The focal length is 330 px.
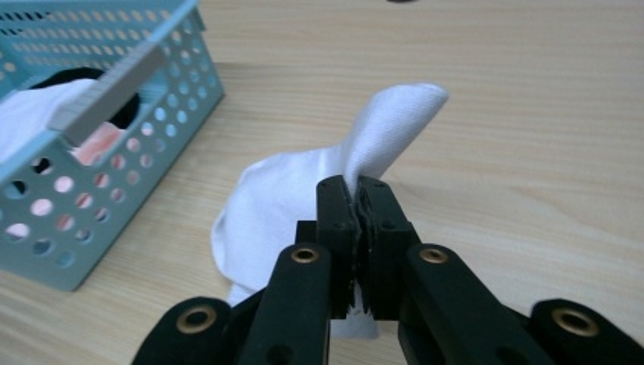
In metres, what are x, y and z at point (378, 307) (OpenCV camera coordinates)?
(0.014, 0.030, 0.078)

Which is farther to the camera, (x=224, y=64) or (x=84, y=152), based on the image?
(x=224, y=64)

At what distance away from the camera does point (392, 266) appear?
0.077 m

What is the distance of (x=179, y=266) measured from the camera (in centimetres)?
19.7

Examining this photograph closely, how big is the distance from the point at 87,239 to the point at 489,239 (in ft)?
0.759

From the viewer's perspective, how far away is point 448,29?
0.307m

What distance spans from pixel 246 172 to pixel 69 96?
0.569ft

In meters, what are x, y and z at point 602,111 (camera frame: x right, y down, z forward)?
(0.187, -0.047, 0.219)

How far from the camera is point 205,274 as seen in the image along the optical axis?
191 millimetres

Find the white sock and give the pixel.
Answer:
(293, 192)

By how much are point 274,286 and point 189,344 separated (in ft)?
0.055

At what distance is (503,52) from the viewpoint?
0.895 feet

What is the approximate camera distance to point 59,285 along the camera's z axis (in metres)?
0.185

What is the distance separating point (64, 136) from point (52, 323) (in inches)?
4.33

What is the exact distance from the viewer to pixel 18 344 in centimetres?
18.2

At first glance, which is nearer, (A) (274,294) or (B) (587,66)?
(A) (274,294)

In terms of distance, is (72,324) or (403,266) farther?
(72,324)

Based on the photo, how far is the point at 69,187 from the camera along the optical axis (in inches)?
7.11
